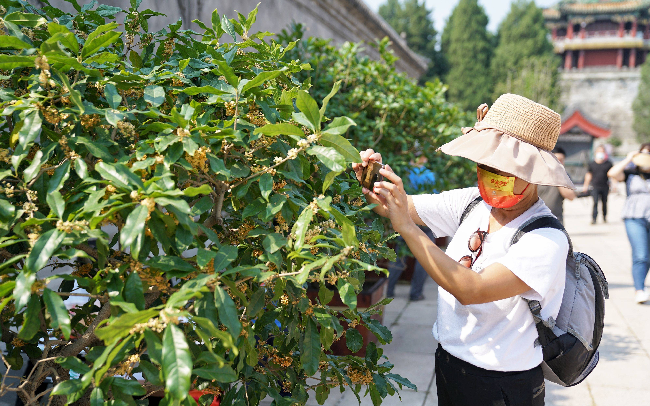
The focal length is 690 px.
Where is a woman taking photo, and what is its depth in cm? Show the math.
Position in the image: (487, 252)
Edge pixels: (485, 403), (500, 97)
Size in pixels = sqrt((500 - 485)^2 + (403 - 97)^2) = 306 px
Real size: about 94.2 cm
Depth = focal length * real size / size in pixels = 690 * 94.2 / 306 = 212.4 cm
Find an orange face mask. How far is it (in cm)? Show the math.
Position in the image: (498, 189)
Edge pixels: (476, 173), (519, 202)
Size in pixels = sqrt((519 - 476)^2 + (202 - 173)^2) = 52 px
Real size: about 15.8 cm
Depth = focal length * real size / size in pixels = 690 * 15.8 / 52 = 209.7 cm
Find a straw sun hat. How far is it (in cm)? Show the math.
Position in the image: (514, 140)
Edge pixels: (465, 127), (572, 183)
Size in pixels = sqrt((572 - 465)^2 + (183 - 127)^2) = 121 px
Real size: about 37.2 cm
Depth = focal length * real size / size in pixels = 690 * 37.2 / 121 = 212.1 cm
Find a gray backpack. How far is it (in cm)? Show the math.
Position in the image: (573, 314)
Edge pixels: (550, 215), (581, 380)
Size in pixels = sqrt((581 - 550)^2 + (380 - 215)^2) = 168 px
Real size: about 52.6 cm
Depth = focal length * real size / size in pixels = 690 * 52.6 / 168 = 216.0 cm
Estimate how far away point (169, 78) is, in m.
1.863
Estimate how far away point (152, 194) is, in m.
1.515
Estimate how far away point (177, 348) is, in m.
1.438
